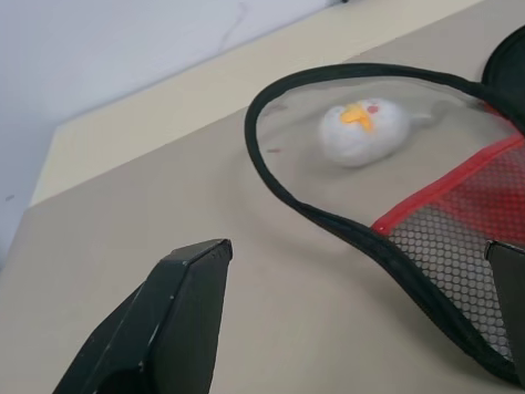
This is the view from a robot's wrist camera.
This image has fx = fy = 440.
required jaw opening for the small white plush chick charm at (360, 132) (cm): 4.2
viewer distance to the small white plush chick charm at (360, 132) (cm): 29.6
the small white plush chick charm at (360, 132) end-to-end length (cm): 6.7
